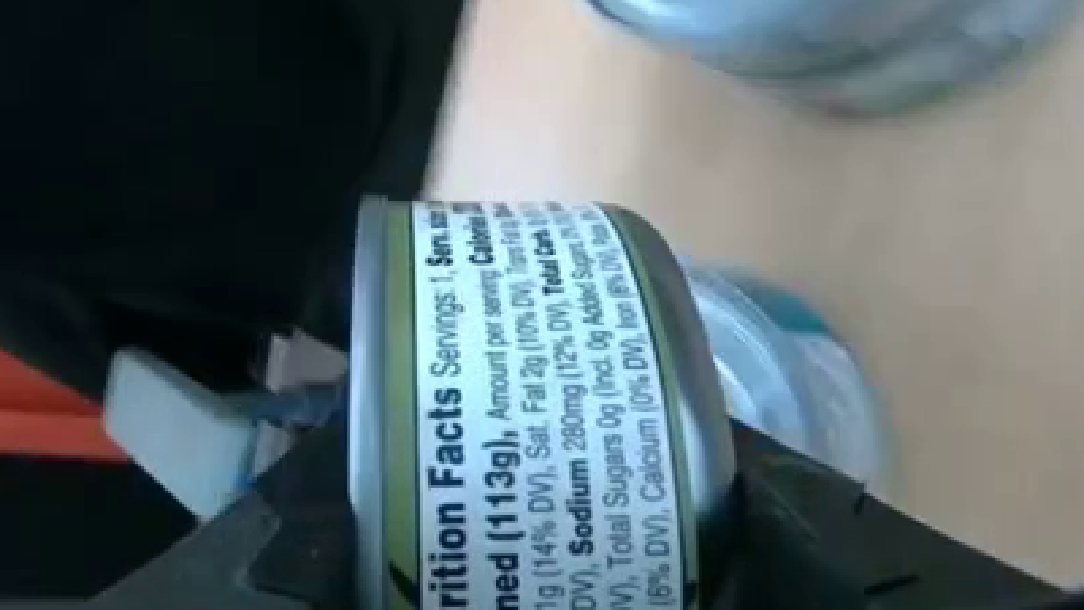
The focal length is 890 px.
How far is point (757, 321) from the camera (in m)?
0.17
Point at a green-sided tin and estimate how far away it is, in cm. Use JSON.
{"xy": [543, 432], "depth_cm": 8.0}
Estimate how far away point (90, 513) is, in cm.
132.3
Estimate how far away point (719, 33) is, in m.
0.15
